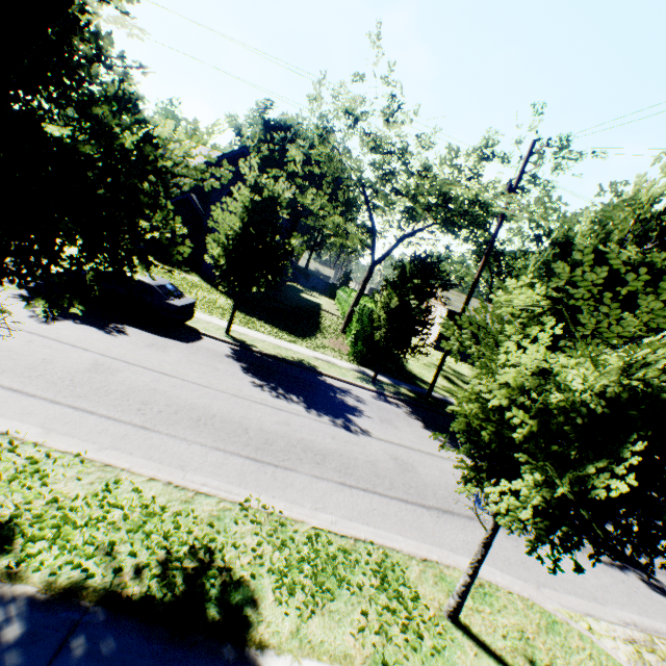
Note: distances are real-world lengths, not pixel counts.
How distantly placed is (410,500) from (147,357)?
8130 millimetres

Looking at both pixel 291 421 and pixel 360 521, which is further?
pixel 291 421

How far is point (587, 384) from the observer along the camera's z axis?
3072 millimetres

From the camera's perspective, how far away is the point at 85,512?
4.29 m

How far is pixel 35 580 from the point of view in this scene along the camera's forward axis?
3.39m

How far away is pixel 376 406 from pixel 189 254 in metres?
23.4

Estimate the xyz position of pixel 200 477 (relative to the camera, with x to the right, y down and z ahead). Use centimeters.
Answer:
(-231, 251, 580)

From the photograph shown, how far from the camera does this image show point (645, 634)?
228 inches

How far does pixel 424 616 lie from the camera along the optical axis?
4492 mm

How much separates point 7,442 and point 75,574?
8.70ft

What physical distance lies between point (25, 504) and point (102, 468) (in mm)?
1009

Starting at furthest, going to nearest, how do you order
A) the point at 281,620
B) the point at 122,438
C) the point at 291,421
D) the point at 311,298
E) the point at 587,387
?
1. the point at 311,298
2. the point at 291,421
3. the point at 122,438
4. the point at 281,620
5. the point at 587,387

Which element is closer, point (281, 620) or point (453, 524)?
point (281, 620)

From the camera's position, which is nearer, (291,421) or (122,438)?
(122,438)

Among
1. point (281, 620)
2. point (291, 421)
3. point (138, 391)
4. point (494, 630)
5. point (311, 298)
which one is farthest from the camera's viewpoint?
point (311, 298)

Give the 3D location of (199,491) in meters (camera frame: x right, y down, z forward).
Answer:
(-2.13, 2.53, 5.30)

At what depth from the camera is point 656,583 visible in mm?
7480

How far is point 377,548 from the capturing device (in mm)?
5438

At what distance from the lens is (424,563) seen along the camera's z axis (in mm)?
5488

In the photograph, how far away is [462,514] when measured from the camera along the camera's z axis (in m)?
7.48

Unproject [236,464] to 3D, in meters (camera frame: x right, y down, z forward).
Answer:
(-1.87, 2.56, 6.46)

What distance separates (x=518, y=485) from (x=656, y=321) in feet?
6.46

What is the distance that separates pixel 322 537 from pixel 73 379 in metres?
6.32
